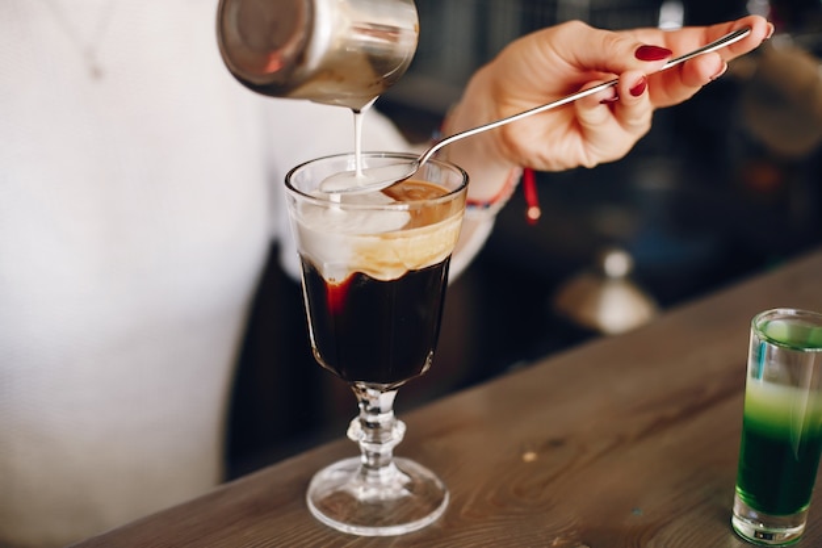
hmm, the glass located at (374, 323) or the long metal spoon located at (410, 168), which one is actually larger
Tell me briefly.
The long metal spoon is the larger one.
